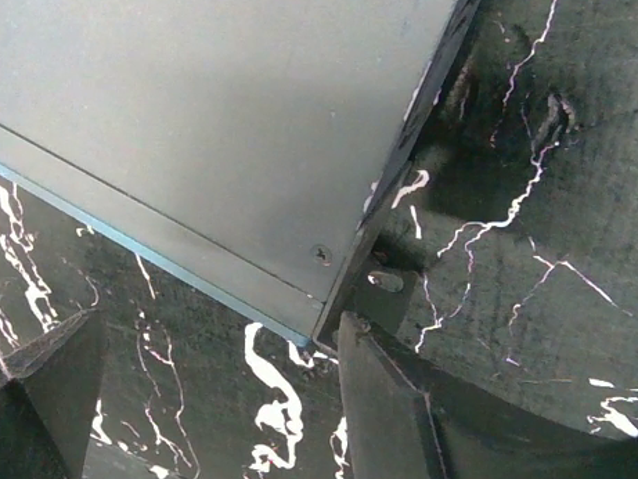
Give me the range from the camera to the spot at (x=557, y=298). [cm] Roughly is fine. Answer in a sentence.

The distance from the camera to the spot at (x=557, y=298) is 18 cm.

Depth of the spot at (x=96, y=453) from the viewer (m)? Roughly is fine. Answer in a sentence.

The z-distance from the camera to the spot at (x=96, y=453) is 0.36 m.

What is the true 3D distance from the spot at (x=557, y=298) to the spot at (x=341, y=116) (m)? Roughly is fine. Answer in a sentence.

The distance from the spot at (x=557, y=298) to the spot at (x=341, y=116) is 0.09 m.

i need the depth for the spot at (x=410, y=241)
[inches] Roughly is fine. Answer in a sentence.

The depth of the spot at (x=410, y=241) is 8 in.

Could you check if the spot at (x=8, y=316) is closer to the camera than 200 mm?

nope

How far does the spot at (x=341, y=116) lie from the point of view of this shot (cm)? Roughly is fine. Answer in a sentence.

Measured from the camera, the spot at (x=341, y=116) is 13 cm away.

